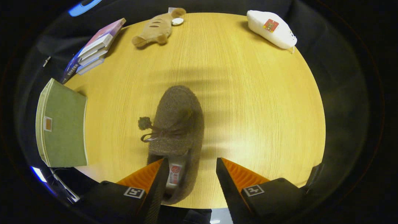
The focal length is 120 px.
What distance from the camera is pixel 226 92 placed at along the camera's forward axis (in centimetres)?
25.5

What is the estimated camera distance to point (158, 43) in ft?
1.017

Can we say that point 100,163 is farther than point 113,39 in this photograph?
No

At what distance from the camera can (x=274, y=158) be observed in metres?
0.211

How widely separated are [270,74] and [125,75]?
396 millimetres

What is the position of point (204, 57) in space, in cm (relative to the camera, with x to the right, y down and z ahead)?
(1.6, -16.0, 28.2)

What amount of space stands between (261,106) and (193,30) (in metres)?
0.349

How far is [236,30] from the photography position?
1.004ft

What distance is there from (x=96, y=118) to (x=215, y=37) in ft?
1.502

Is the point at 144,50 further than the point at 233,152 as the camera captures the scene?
Yes

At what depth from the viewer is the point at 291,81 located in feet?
0.815

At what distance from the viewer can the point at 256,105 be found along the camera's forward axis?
243 mm

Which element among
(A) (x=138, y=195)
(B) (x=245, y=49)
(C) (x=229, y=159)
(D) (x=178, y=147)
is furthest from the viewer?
(B) (x=245, y=49)

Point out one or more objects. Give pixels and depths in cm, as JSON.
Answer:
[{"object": "worktop", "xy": [260, 97], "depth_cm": 24.6}, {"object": "brown shoe", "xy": [177, 131], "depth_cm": 16.7}]

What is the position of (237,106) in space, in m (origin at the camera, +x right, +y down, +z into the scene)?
(0.081, -0.014, 0.246)

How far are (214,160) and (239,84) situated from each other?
195 millimetres

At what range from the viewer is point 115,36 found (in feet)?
0.997

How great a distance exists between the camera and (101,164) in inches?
9.25
